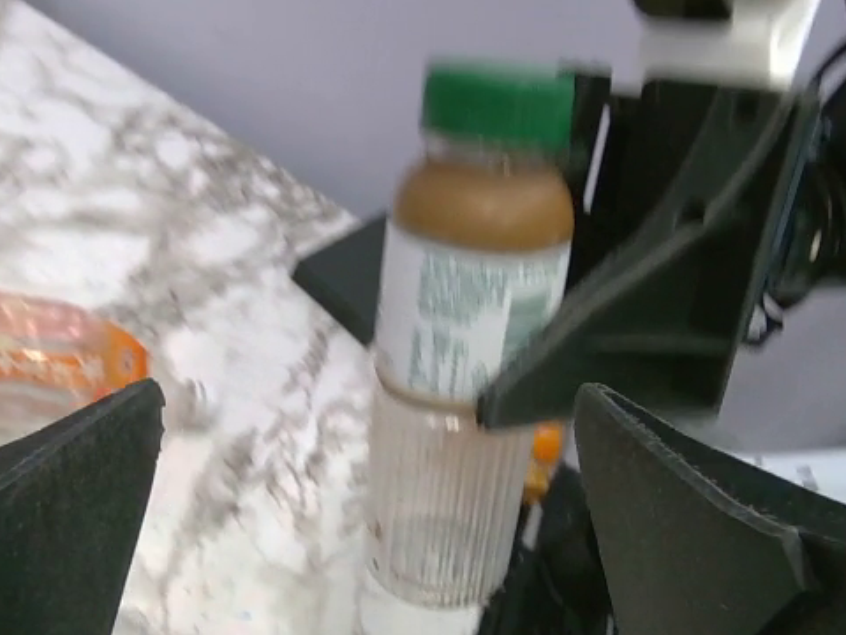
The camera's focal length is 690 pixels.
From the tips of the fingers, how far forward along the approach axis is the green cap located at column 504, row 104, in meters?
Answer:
Roughly 0.067 meters
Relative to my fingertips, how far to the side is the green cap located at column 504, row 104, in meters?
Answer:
Right 0.033 meters
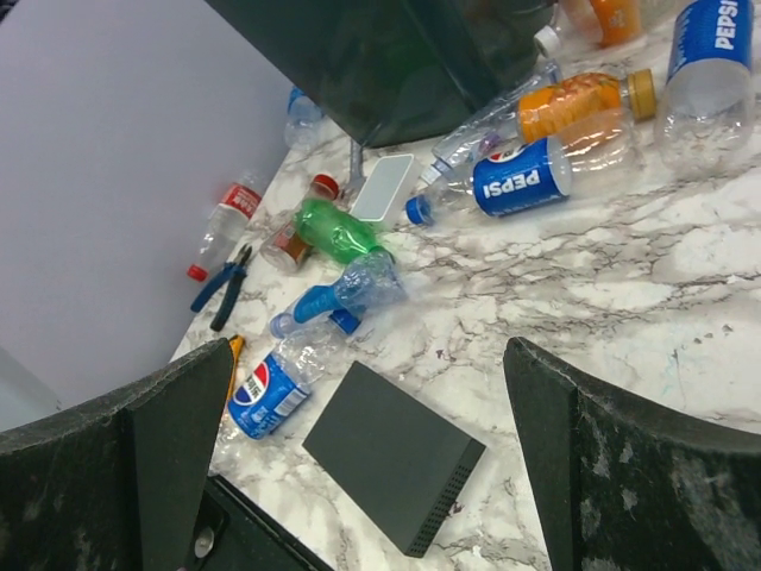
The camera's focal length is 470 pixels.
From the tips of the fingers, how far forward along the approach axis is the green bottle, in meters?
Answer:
Roughly 0.340 meters
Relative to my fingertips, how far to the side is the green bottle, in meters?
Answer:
Left 0.060 meters
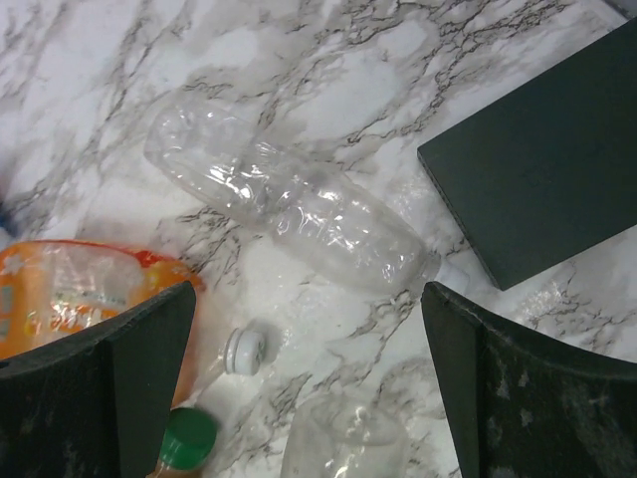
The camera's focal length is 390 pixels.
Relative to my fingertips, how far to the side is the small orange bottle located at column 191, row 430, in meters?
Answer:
Left 0.083 meters
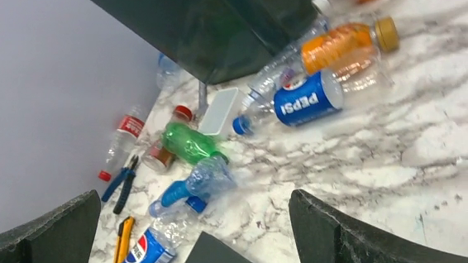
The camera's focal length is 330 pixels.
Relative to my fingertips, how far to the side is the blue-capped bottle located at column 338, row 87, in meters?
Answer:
Right 0.178 meters
